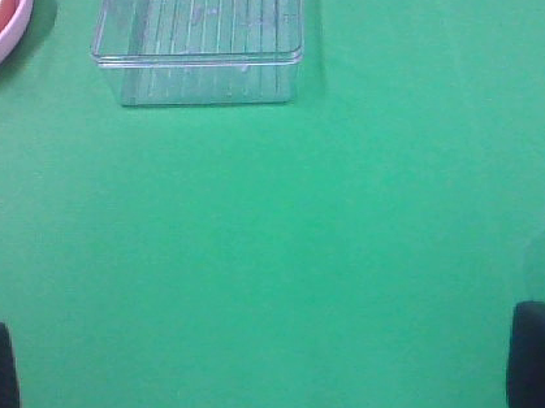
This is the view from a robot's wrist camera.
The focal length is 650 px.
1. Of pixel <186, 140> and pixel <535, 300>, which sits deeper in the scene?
pixel <186, 140>
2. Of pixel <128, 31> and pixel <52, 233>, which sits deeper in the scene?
pixel <128, 31>
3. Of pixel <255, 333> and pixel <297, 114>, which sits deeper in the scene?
pixel <297, 114>
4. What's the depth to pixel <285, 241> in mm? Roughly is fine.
roughly 373 millimetres
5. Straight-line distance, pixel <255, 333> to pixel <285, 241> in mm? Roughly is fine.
roughly 58 millimetres
